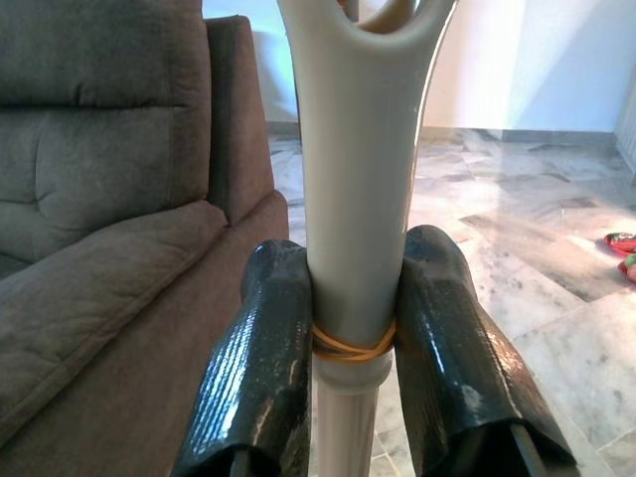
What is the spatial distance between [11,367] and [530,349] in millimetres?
1110

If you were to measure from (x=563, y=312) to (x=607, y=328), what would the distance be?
110 mm

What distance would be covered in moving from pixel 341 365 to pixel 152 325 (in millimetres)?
593

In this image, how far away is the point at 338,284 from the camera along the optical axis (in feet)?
0.262

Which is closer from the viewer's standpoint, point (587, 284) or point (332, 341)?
point (332, 341)

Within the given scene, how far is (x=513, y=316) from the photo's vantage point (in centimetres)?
118.5

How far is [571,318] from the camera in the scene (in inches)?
45.50

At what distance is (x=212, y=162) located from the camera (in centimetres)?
83.3

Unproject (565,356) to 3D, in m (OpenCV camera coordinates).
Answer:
(0.635, 0.309, 1.042)

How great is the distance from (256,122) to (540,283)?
1024mm

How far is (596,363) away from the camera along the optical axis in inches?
39.95

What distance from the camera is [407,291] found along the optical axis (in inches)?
3.05

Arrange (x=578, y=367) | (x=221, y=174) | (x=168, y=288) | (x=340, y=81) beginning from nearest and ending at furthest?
(x=340, y=81)
(x=168, y=288)
(x=221, y=174)
(x=578, y=367)

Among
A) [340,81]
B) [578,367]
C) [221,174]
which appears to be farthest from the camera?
[578,367]

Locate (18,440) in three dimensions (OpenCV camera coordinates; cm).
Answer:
(-32.2, 21.7, 43.0)

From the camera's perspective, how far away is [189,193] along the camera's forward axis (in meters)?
0.777

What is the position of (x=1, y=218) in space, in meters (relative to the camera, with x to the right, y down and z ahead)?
(-0.704, -0.042, 0.886)

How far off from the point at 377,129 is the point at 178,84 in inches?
29.39

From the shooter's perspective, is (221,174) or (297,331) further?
(221,174)

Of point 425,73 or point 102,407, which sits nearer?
point 425,73

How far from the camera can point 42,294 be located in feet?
1.747

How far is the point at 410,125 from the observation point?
6.7 cm
